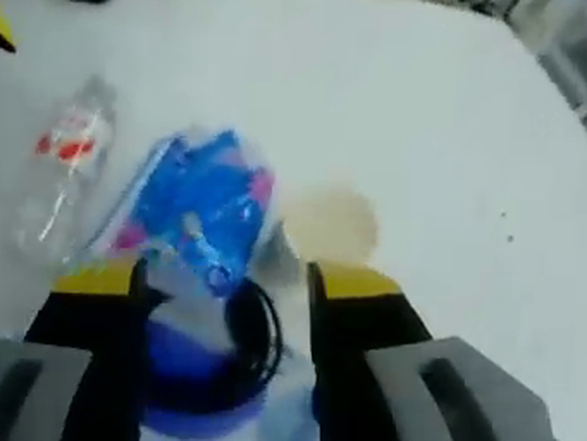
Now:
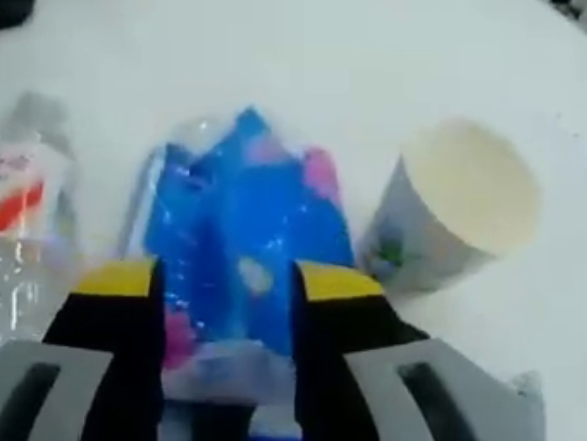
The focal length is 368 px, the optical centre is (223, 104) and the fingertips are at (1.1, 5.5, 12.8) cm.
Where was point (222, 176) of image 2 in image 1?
[196, 164]
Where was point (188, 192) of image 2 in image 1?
[175, 167]
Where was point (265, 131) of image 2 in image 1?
[235, 147]
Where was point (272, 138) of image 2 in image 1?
[239, 152]
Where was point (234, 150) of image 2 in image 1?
[210, 152]
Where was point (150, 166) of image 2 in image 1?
[160, 146]
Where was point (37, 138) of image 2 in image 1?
[96, 110]
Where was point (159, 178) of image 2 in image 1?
[163, 154]
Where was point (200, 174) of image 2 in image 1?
[189, 159]
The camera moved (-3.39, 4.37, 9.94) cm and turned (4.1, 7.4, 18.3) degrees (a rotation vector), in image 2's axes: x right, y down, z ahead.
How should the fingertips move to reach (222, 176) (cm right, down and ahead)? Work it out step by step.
Match in image 1: (196, 164)
Lens distortion: small
Corrected for the turn = (196, 164) rotated by (-4.1, -7.4, -18.3) degrees = (173, 205)
Disparity in x = 173 - 222 = -49 px
Pixels from centre = 173 - 223 = -50 px
Depth = (focal length * move right - pixels from centre * move ahead) / disparity = (368 * (-3.39) - (-50) * 9.94) / (-49) = (-1247.52 - (-497)) / (-49) = -750.52 / (-49) = 15.3 cm
Right of the camera = (x - centre x) * depth / focal length = (222 - 223) * 15.3 / 368 = 0.0 cm
Down from the camera = (y - centre y) * depth / focal length = (176 - 104) * 15.3 / 368 = 3.0 cm
From the fingertips = (right, down, depth) - fingertips = (0.0, 3.0, 15.3) - (1.1, 5.5, 12.8) = (-1.1, -2.5, 2.5) cm
Between the fingers? no
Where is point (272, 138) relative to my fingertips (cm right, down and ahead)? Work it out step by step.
Match in image 1: (239, 152)
Lens distortion: small
Corrected for the turn = (239, 152) rotated by (-4.1, -7.4, -18.3) degrees = (211, 179)
Disparity in x = 211 - 272 = -61 px
Pixels from centre = 211 - 223 = -12 px
Depth = (focal length * move right - pixels from centre * move ahead) / disparity = (368 * (-3.39) - (-12) * 9.94) / (-61) = (-1247.52 - (-119.28)) / (-61) = -1128.24 / (-61) = 18.5 cm
Right of the camera = (x - centre x) * depth / focal length = (272 - 223) * 18.5 / 368 = 2.5 cm
Down from the camera = (y - centre y) * depth / focal length = (138 - 104) * 18.5 / 368 = 1.7 cm
From the fingertips = (right, down, depth) - fingertips = (2.5, 1.7, 18.5) - (1.1, 5.5, 12.8) = (1.4, -3.8, 5.7) cm
Between the fingers? no
